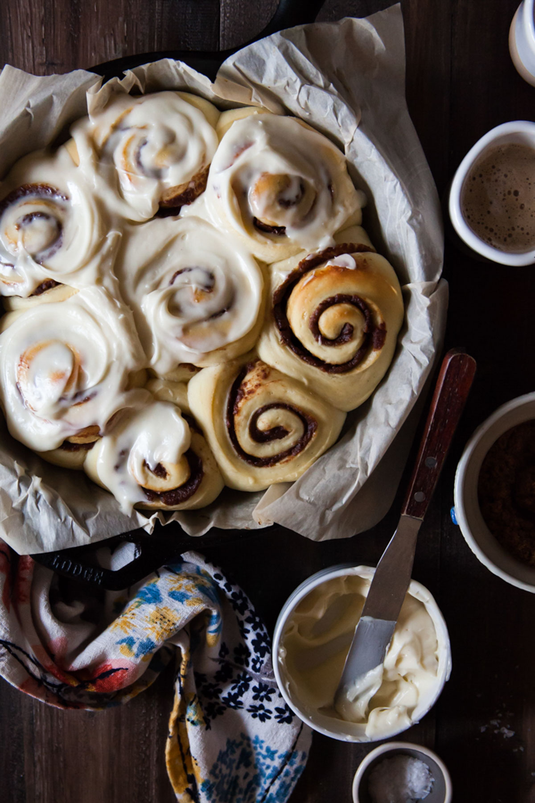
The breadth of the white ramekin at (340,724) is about 10 cm.
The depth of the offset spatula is 50 cm.
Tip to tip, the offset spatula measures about 21 cm.
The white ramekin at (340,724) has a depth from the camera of 53 cm.
